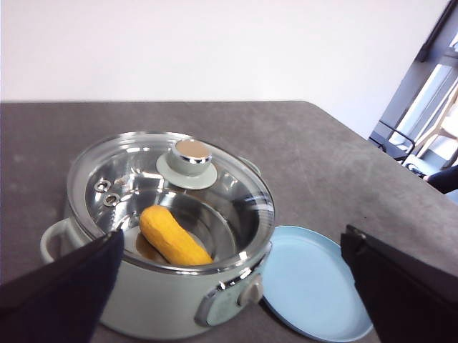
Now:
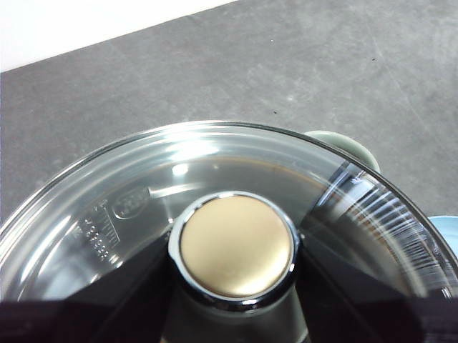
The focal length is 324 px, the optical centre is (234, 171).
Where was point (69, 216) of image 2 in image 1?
[120, 150]
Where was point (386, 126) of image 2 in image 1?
[288, 186]
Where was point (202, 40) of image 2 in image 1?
[189, 116]
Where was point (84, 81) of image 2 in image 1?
[109, 119]
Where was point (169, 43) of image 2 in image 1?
[167, 113]
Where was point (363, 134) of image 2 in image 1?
[273, 187]
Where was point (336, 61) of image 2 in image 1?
[269, 148]
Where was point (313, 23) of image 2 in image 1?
[261, 125]
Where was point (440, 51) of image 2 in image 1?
[335, 158]
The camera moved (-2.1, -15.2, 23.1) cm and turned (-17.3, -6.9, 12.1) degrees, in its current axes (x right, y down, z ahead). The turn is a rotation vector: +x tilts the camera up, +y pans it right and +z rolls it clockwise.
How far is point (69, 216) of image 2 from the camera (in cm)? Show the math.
Match in image 1: (120, 150)
Lens distortion: small
Corrected for the turn = (120, 150) rotated by (17.3, 6.9, -12.1) degrees = (145, 72)
Parallax in y = 72 - 216 = -144 px
Pixels from centre = 72 - 171 = -99 px
Depth = (focal length * move down - pixels from centre * move ahead) / parallax = (324 * (-15.2) - (-99) * 23.1) / (-144) = (-4924.8 - (-2286.9)) / (-144) = -2637.9 / (-144) = 18.3 cm
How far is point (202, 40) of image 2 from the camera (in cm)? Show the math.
Match in image 1: (189, 116)
Lens distortion: small
Corrected for the turn = (189, 116) rotated by (17.3, 6.9, -12.1) degrees = (203, 16)
Parallax in y = 16 - 40 = -24 px
Pixels from centre = 16 - 171 = -155 px
Depth = (focal length * move down - pixels from centre * move ahead) / parallax = (324 * (-15.2) - (-155) * 23.1) / (-24) = (-4924.8 - (-3580.5)) / (-24) = -1344.3 / (-24) = 56.0 cm
